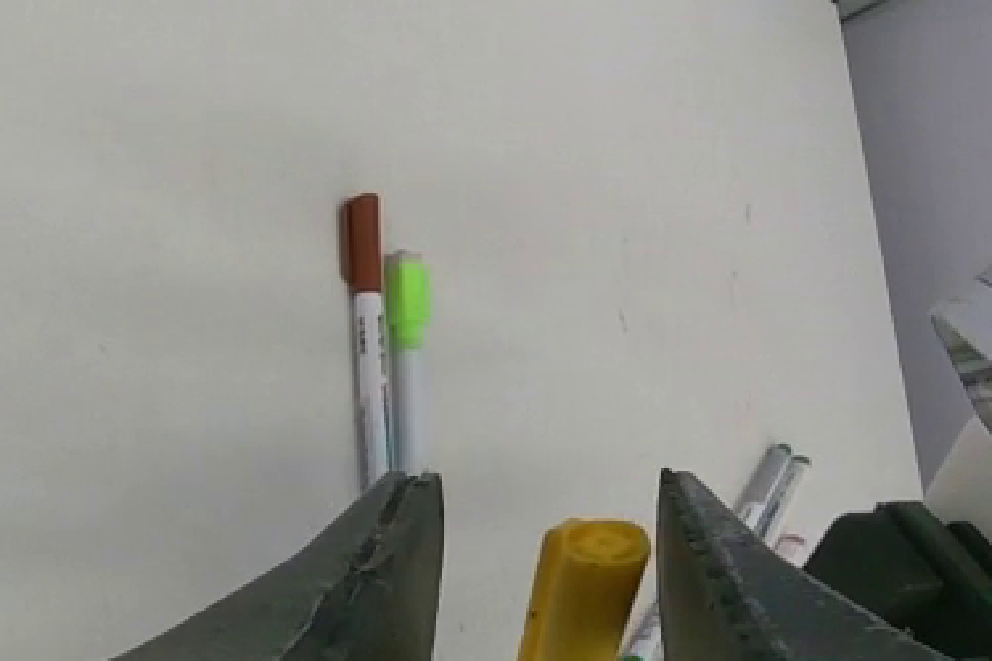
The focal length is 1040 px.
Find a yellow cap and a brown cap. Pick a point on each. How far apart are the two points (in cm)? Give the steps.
Yellow cap: pixel (588, 572), depth ≈ 13.5 cm
Brown cap: pixel (361, 215), depth ≈ 40.9 cm
Gap in the image plane ≈ 11.7 cm
Depth gap = 40.9 − 13.5 = 27.4 cm
Distance = √(gap in the image plane² + depth gap²) = √(11.7² + 27.4²) = 29.8 cm
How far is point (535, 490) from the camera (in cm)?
45.2
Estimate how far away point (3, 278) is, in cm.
31.7
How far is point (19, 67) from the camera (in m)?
0.335
